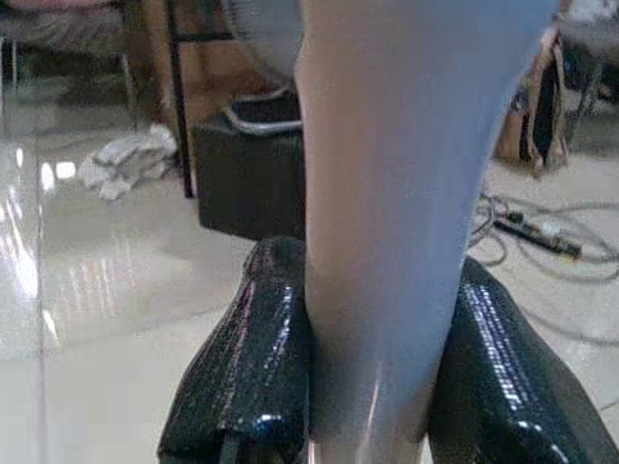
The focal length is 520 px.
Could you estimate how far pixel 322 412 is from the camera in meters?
0.07

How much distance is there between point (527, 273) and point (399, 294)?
4.137 feet

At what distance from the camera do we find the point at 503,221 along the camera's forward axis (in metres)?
1.37

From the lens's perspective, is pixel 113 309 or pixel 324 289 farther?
pixel 113 309

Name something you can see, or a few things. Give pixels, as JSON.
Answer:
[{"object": "broom", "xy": [392, 231]}]

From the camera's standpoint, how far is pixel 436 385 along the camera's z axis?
3.02 inches

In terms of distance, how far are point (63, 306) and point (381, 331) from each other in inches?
44.54

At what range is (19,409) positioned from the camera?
879 mm

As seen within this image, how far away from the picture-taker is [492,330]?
6.7 cm

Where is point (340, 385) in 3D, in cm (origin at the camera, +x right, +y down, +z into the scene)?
(0.4, 2.1, 7.1)

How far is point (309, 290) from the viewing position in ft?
0.22

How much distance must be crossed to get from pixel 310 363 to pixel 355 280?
0.01m

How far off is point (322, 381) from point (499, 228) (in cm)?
138.2

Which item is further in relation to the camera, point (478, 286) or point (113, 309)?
point (113, 309)

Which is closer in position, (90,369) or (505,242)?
(90,369)

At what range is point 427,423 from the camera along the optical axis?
8.2cm

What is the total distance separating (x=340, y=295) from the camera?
6.4 cm

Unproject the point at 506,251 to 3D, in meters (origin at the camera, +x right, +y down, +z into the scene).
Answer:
(0.486, 0.049, 1.277)
